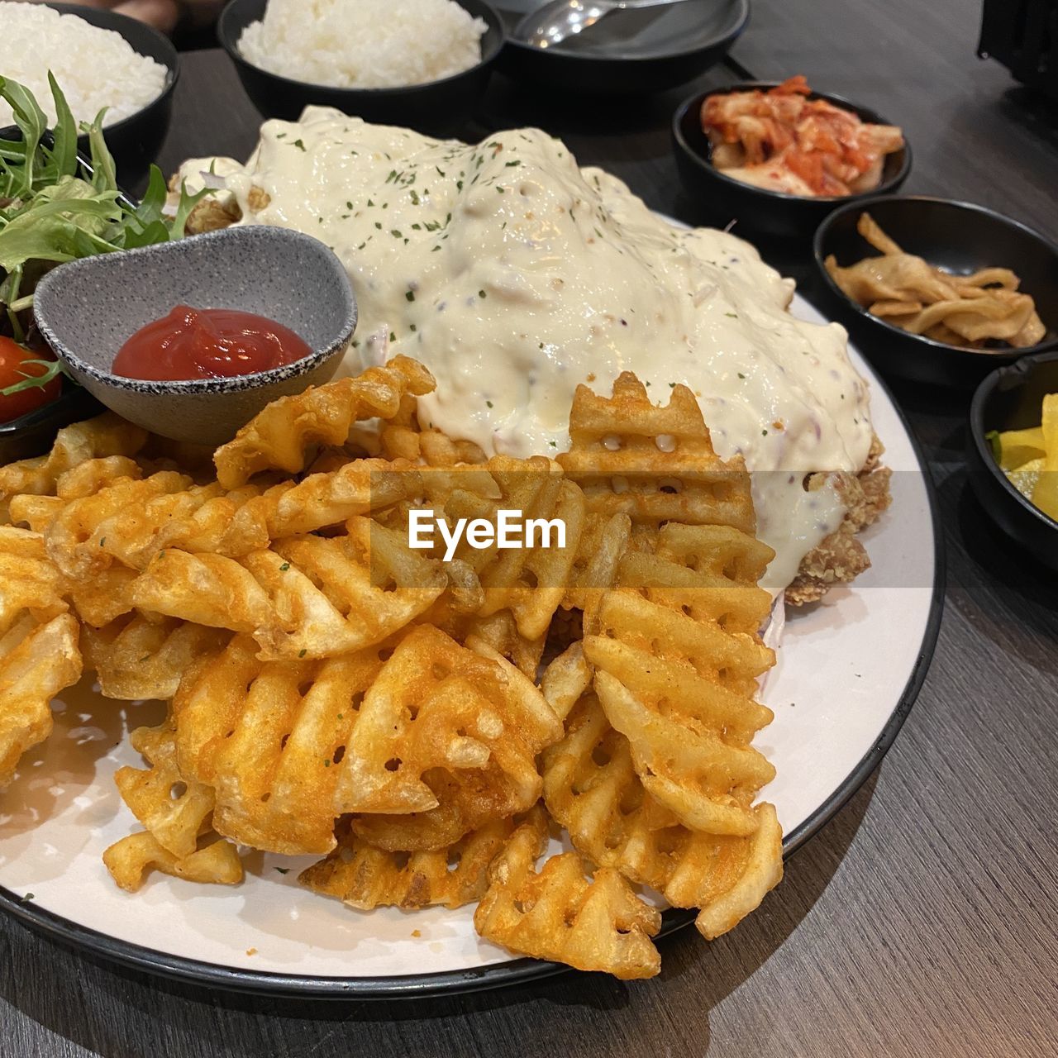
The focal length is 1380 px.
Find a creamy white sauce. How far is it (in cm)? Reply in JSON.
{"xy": [563, 302], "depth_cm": 36.4}
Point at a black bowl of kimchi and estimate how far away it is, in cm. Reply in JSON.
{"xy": [752, 197], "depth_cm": 50.7}
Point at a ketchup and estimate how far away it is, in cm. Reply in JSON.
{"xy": [207, 345], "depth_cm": 35.4}
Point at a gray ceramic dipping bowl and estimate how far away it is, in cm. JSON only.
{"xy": [199, 280], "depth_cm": 38.7}
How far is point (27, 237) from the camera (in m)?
0.372
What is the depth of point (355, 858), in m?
0.314
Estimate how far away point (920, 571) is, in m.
0.381
